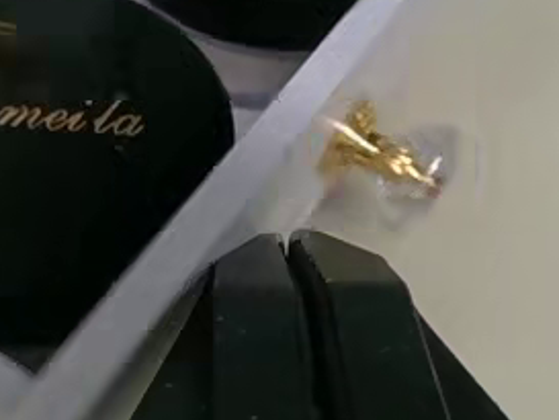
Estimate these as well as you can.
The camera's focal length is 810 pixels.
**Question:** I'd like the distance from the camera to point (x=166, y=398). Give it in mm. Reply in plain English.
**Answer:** Point (x=166, y=398) sits 65 mm from the camera.

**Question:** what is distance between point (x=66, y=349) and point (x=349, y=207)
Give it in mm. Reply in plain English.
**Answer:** The straight-line distance between point (x=66, y=349) and point (x=349, y=207) is 90 mm.

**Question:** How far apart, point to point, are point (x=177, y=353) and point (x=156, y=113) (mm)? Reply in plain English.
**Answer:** The Euclidean distance from point (x=177, y=353) to point (x=156, y=113) measures 43 mm.

